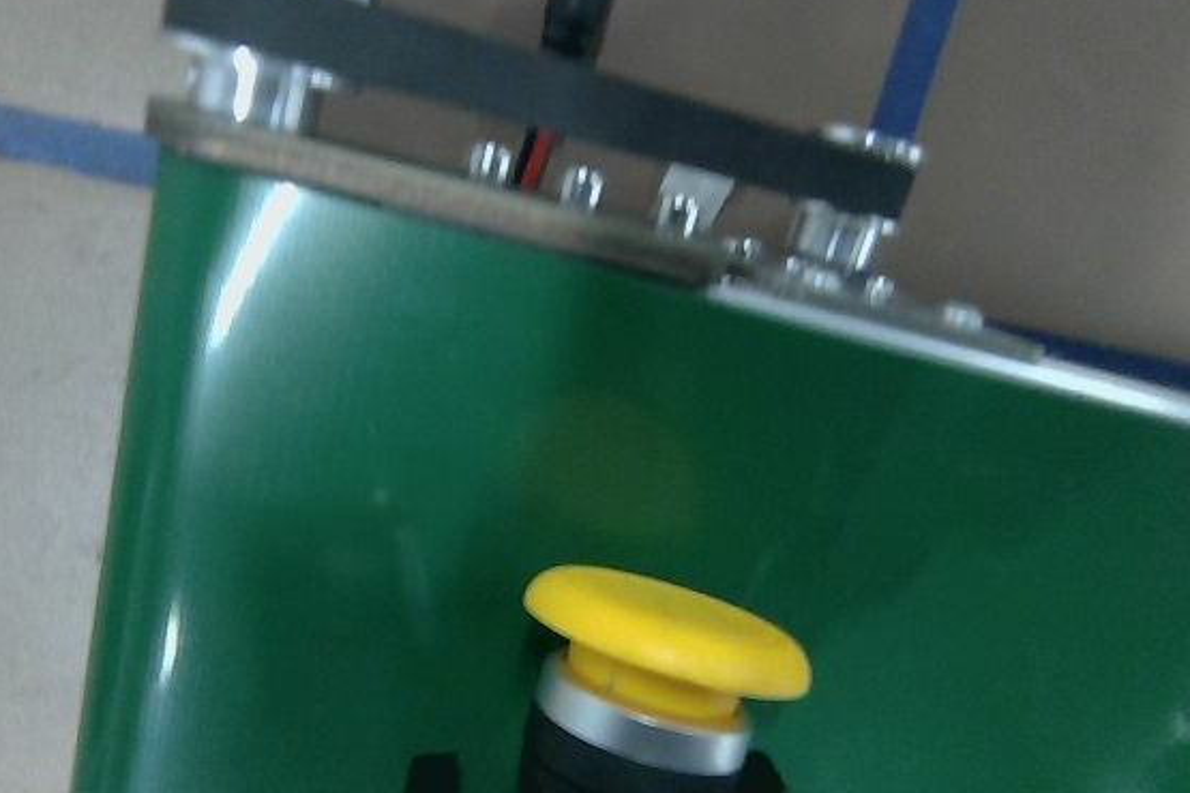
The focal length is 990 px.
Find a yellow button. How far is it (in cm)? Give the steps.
Pixel: (667, 652)
Edges: (527, 608), (804, 696)
Apparent size = sqrt((804 - 527)^2 + (696 - 608)^2) = 291 px
Physical size ≈ 3.9 cm
Depth = focal length * physical size / apparent size = 990 * 3.9 / 291 = 13.3 cm
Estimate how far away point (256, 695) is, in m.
0.151
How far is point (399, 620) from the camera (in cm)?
14.9
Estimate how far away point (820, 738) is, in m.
0.164
